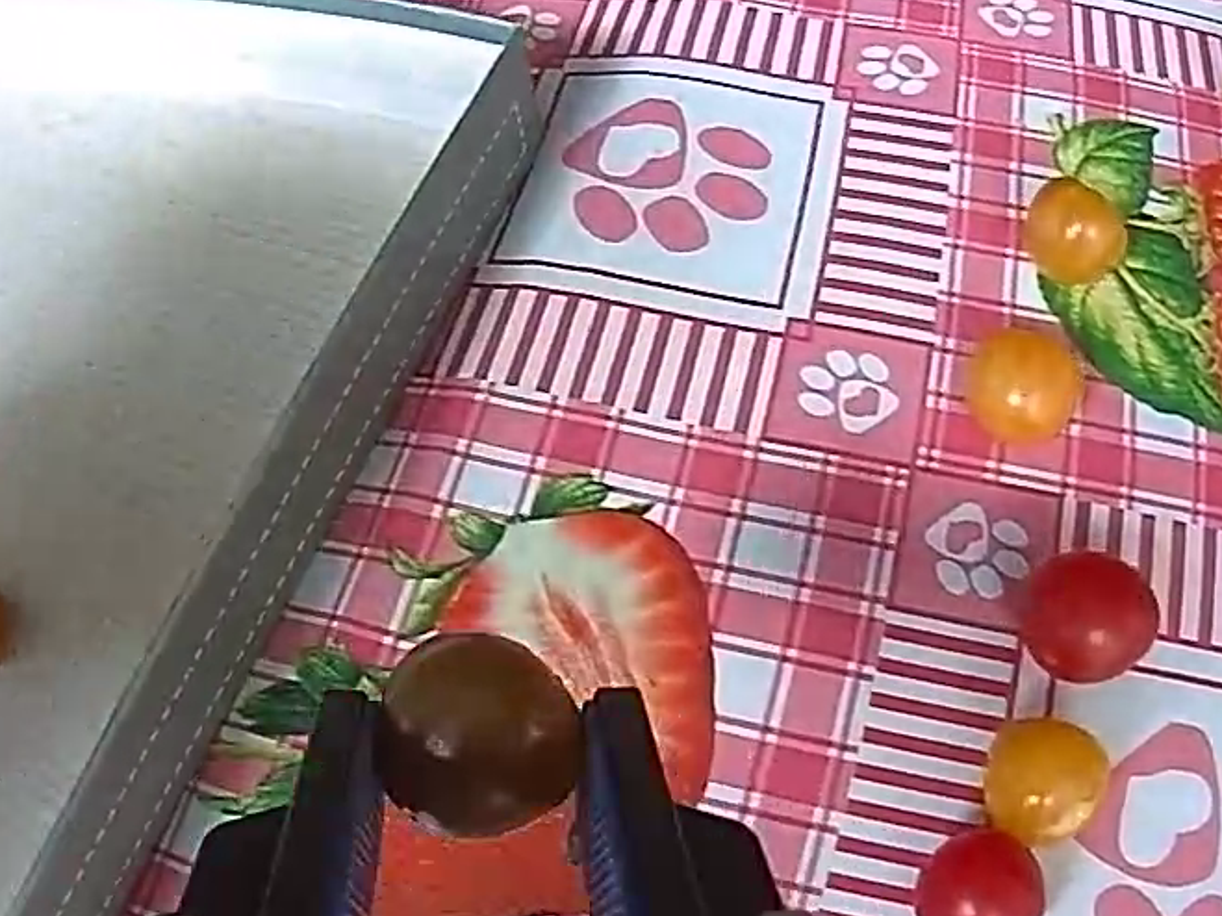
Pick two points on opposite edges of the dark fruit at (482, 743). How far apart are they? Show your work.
Real size ≈ 2.3 cm
Edge pixels: (482, 633), (482, 839)
Size in pixels = 839 - 633 = 206 px
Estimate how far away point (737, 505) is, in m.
0.205
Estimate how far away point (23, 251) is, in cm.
27.5
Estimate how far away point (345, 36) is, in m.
0.255
